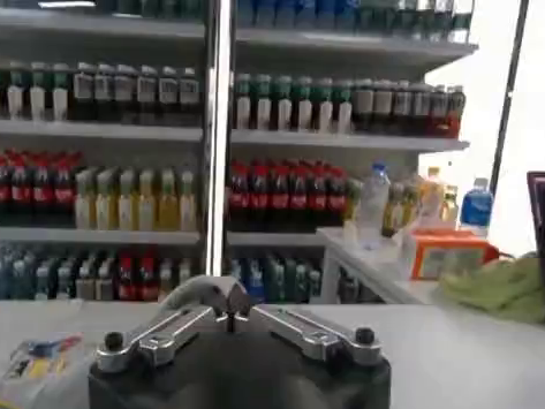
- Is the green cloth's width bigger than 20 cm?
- No.
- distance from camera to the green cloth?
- 63.4 cm.
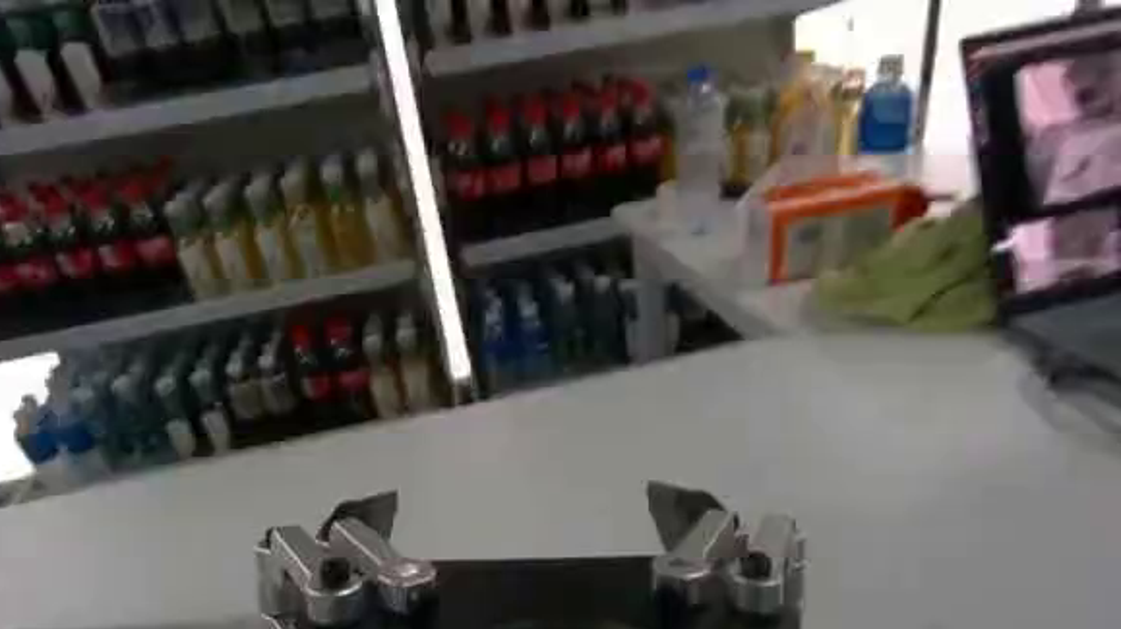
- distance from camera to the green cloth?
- 58.7 cm.
